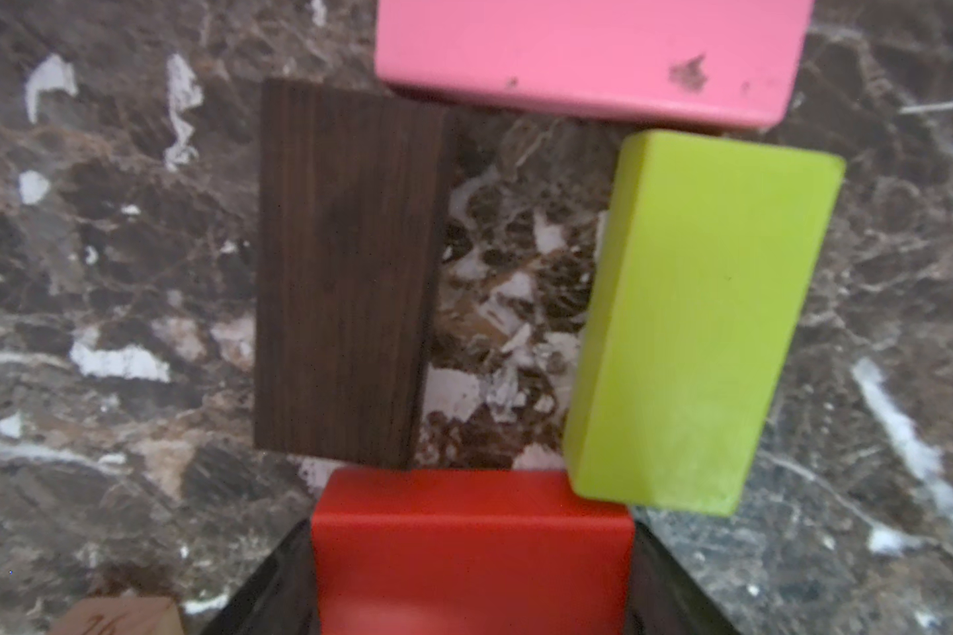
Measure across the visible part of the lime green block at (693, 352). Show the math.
Real span ~ 6.0 cm
Edge pixels: (663, 506), (735, 141)
Span in pixels = sqrt((735 - 663)**2 + (506 - 141)**2) = 372 px
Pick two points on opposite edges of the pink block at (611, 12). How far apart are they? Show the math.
Real span ~ 6.0 cm
Edge pixels: (378, 12), (809, 12)
Span in pixels = 809 - 378 = 431 px
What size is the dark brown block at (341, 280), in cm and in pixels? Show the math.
Real span ~ 5.8 cm
Edge pixels: (325, 456), (360, 93)
Span in pixels = sqrt((360 - 325)**2 + (456 - 93)**2) = 365 px
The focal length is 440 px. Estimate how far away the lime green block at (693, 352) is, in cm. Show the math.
Distance from the camera = focal length * real span / span in pixels = 440 * 6.0 / 372 = 7.1 cm
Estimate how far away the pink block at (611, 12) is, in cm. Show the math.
Distance from the camera = focal length * real span / span in pixels = 440 * 6.0 / 431 = 6.1 cm
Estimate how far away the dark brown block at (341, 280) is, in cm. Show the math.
Distance from the camera = focal length * real span / span in pixels = 440 * 5.8 / 365 = 7.0 cm
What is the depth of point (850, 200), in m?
0.082
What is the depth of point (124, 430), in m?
0.098
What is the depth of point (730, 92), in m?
0.064
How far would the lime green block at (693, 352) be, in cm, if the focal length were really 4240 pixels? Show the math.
Distance from the camera = focal length * real span / span in pixels = 4240 * 6.0 / 372 = 68.4 cm
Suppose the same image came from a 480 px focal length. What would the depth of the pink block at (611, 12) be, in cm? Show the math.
Distance from the camera = focal length * real span / span in pixels = 480 * 6.0 / 431 = 6.7 cm
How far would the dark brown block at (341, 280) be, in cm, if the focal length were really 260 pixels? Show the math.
Distance from the camera = focal length * real span / span in pixels = 260 * 5.8 / 365 = 4.1 cm
